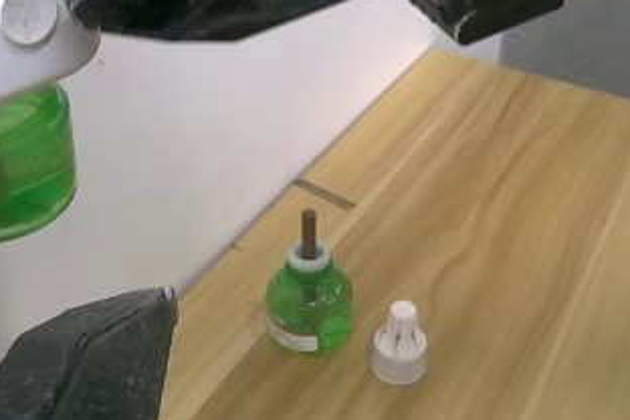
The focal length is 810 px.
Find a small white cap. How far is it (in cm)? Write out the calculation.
Position in the image: (396, 342)
Endpoints: (372, 344), (427, 344)
Size in the image = 427 - 372 = 55 px
Physical size: about 2.7 cm
Distance from the camera = focal length * physical size / size in the image = 810 * 2.7 / 55 = 39.8 cm
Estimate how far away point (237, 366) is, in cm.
41.5
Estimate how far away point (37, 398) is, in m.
0.069
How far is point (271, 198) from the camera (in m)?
0.514
